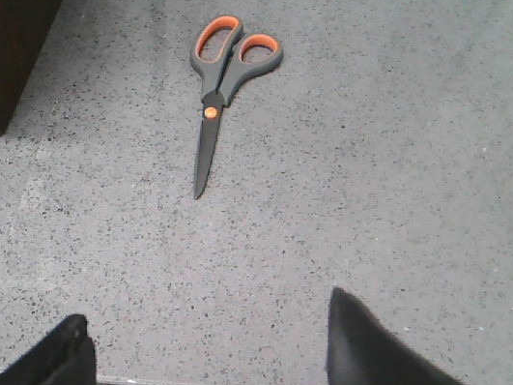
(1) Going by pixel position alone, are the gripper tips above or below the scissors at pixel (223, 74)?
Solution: below
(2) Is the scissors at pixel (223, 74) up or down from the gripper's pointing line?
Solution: up
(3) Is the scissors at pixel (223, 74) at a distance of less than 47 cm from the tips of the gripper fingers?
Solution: yes
